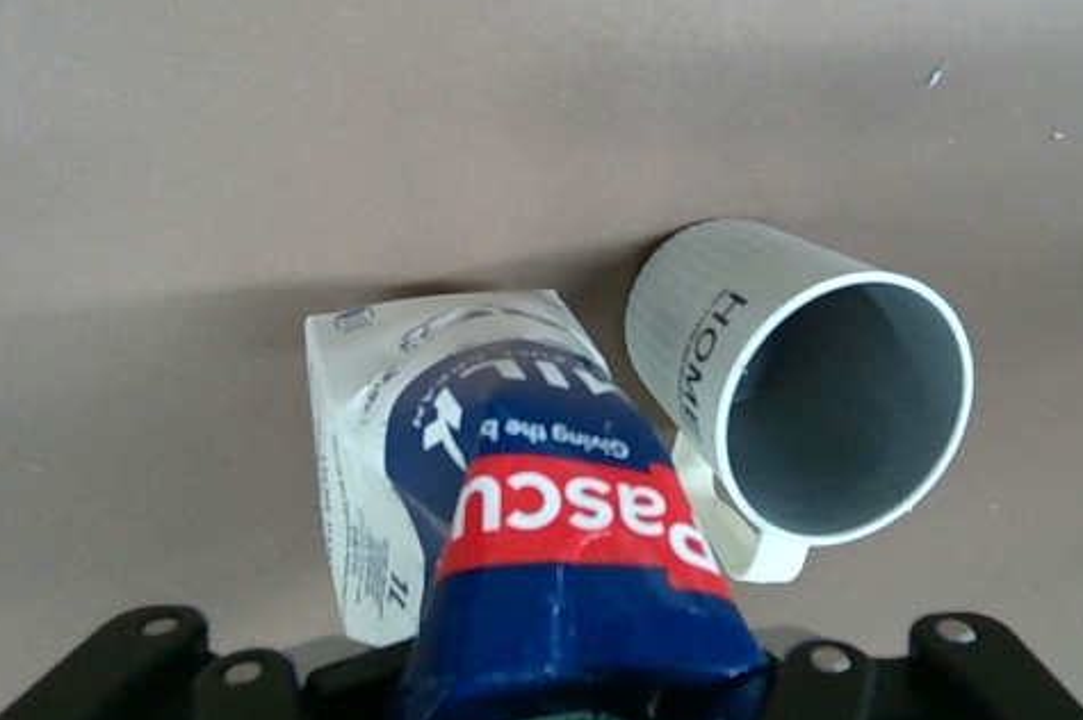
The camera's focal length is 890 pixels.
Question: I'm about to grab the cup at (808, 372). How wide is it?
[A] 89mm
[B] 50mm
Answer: A

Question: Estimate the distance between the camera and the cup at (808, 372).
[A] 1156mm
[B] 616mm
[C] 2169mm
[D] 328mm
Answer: D

